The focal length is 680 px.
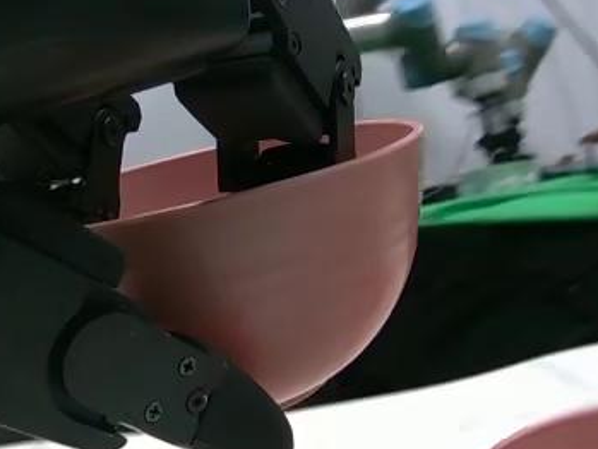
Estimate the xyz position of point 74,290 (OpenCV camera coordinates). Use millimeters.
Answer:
(-35, 10, 104)

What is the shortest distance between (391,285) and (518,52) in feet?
4.503

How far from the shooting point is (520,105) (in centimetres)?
133.6

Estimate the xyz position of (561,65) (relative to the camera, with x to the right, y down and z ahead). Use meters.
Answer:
(0.818, -0.496, 2.157)

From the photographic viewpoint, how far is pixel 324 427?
428mm

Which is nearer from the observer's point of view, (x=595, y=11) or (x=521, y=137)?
(x=521, y=137)

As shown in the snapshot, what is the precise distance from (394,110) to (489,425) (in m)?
1.530

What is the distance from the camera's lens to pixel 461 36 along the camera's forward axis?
1.266 meters

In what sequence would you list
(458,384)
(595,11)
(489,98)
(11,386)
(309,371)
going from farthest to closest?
(595,11)
(489,98)
(458,384)
(309,371)
(11,386)

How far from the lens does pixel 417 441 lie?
0.381m

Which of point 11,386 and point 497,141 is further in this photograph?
point 497,141

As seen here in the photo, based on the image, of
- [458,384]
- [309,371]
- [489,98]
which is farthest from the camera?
[489,98]

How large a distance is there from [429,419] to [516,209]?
0.465 m

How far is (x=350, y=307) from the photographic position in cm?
14.6

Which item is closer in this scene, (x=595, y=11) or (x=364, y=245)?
(x=364, y=245)

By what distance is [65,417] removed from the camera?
106 millimetres

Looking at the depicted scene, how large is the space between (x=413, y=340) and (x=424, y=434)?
1.345ft

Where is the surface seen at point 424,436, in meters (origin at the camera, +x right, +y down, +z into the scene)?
(0.070, 0.119, 0.386)

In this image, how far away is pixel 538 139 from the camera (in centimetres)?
214.4

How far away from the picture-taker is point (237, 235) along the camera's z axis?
12.3 centimetres

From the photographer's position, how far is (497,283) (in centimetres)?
80.6

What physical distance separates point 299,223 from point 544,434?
0.137m

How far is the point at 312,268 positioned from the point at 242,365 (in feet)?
0.078
